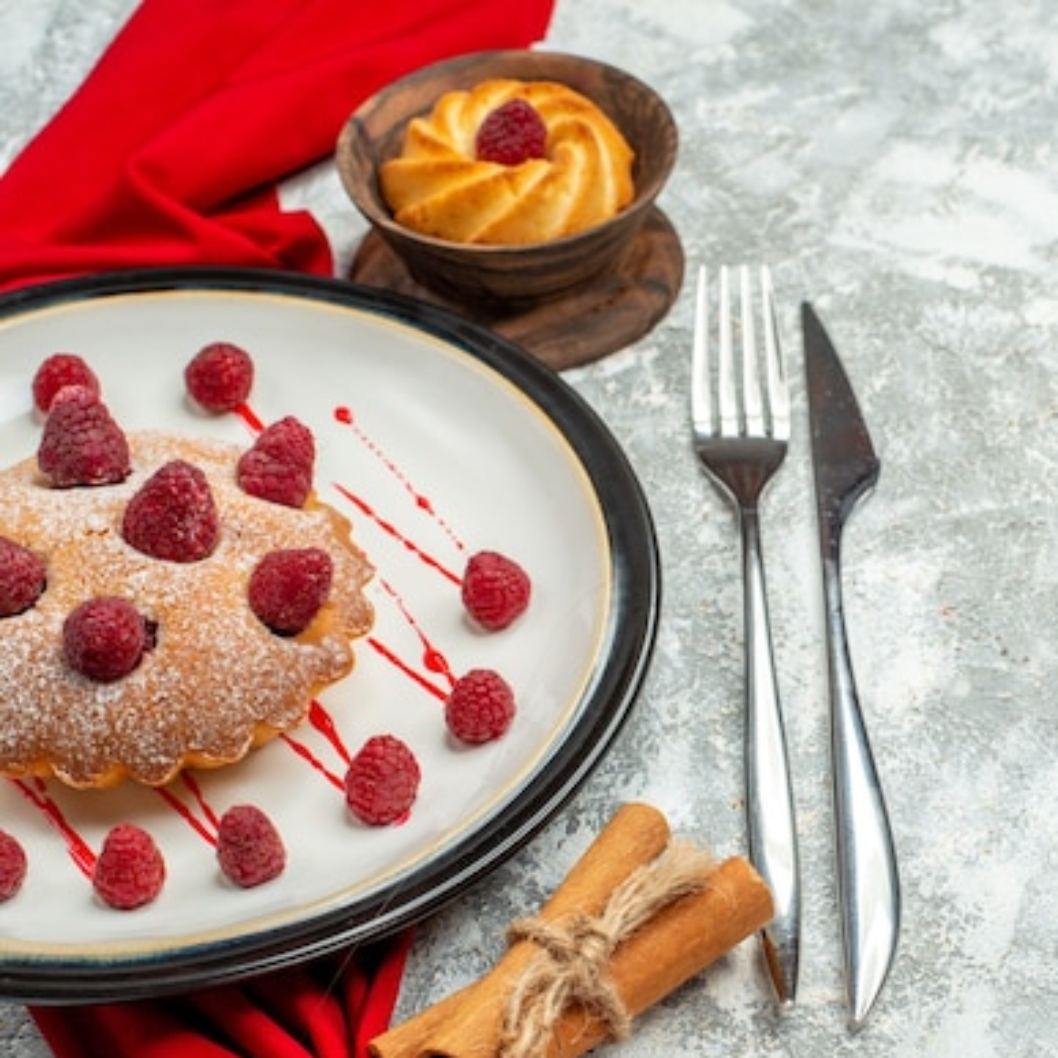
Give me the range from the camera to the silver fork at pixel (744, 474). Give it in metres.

0.705 metres

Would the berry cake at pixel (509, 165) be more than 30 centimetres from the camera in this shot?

yes

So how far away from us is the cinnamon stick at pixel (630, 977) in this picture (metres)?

0.590 metres

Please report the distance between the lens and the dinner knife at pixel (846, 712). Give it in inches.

25.8 inches

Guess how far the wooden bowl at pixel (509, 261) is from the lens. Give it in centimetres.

71.7 centimetres

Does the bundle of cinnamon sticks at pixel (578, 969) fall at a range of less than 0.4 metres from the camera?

no

